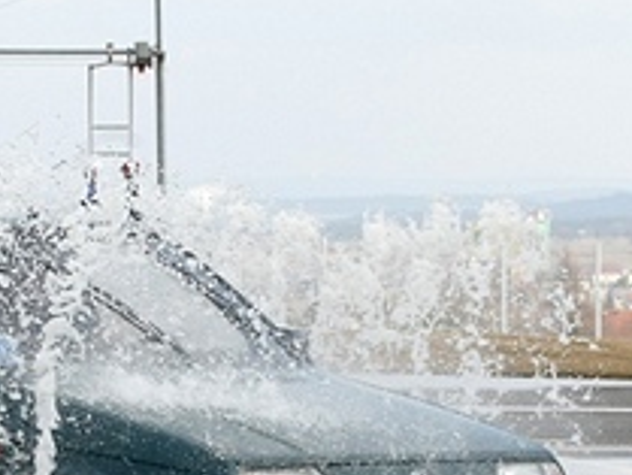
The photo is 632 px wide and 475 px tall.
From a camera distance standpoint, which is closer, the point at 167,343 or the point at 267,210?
the point at 167,343

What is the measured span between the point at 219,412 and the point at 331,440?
36cm

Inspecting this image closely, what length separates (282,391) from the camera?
37.5 ft

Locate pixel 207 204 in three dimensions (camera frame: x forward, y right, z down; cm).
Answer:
(1427, -45, -14)

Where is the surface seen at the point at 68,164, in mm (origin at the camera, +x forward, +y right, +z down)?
(11623, -829, -243)

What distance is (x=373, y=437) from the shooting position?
1101cm

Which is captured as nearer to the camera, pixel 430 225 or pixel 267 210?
pixel 267 210

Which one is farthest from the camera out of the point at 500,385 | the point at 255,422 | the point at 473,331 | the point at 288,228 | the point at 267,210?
the point at 473,331

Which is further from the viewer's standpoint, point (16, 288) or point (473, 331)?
point (473, 331)

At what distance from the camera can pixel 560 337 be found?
147 ft

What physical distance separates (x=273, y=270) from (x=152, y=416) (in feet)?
51.1

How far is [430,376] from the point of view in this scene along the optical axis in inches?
1519

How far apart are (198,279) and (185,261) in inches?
3.6

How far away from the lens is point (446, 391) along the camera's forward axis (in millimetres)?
33076

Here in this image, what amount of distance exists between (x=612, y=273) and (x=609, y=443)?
810 inches

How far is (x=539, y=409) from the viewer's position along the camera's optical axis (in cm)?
3216

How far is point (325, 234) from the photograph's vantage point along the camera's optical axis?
27.4m

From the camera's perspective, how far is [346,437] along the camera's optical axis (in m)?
11.0

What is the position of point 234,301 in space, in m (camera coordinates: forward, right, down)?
(12.33, -0.29, 0.22)

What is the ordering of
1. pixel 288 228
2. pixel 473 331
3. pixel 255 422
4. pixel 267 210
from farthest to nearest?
pixel 473 331 > pixel 288 228 > pixel 267 210 > pixel 255 422

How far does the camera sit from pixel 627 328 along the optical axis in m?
46.8

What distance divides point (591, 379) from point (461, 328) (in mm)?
5920

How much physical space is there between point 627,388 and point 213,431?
26.0 metres
